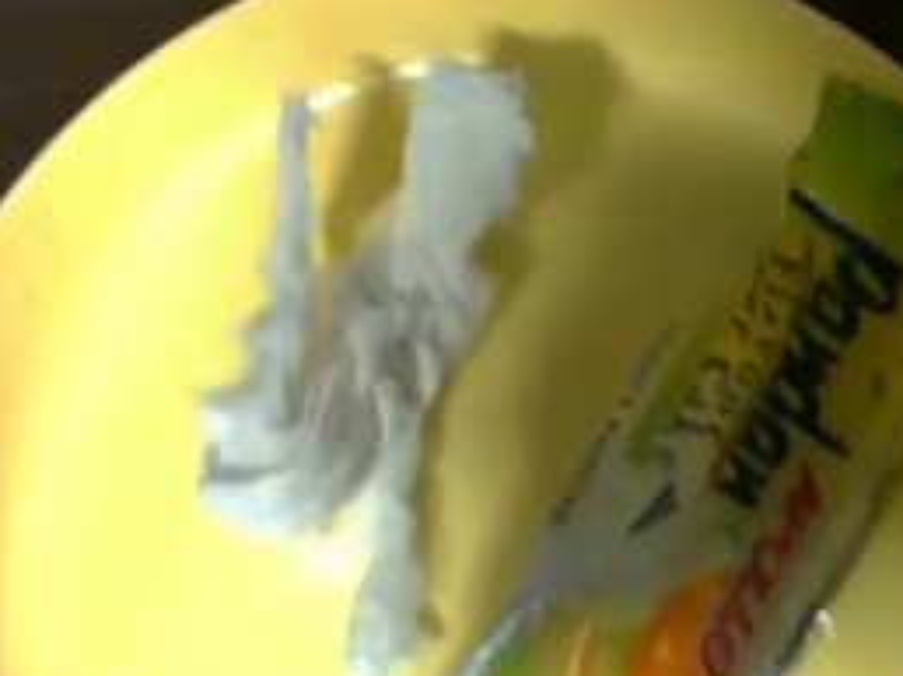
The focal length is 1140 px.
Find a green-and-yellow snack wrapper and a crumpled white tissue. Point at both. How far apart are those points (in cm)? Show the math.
Green-and-yellow snack wrapper: pixel (715, 558), depth: about 14.9 cm
Crumpled white tissue: pixel (369, 345), depth: about 16.1 cm
Gap across the image: about 5.6 cm
Depth gap = 16.1 - 14.9 = 1.2 cm
Straight-line distance = sqrt(gap across the image^2 + depth gap^2) = sqrt(5.6^2 + 1.2^2) = 5.7 cm
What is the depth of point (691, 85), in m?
0.174
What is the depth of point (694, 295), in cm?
17.5
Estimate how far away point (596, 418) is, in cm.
17.6
